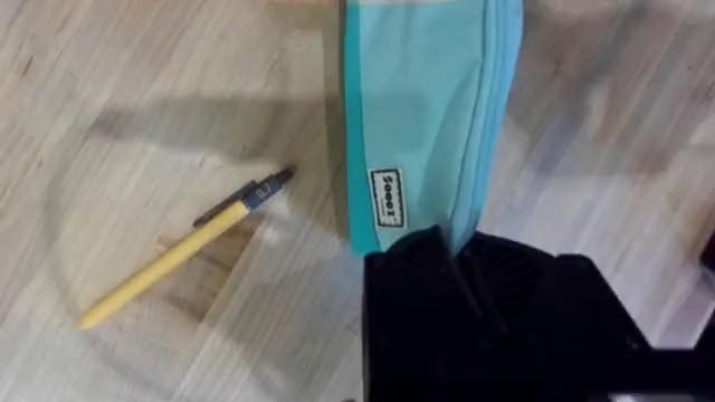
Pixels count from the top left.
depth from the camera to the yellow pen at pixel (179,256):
23.3 cm
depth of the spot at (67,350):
23.1 cm
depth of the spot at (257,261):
25.1 cm
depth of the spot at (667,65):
30.9 cm
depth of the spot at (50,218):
22.4 cm
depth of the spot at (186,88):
23.3 cm
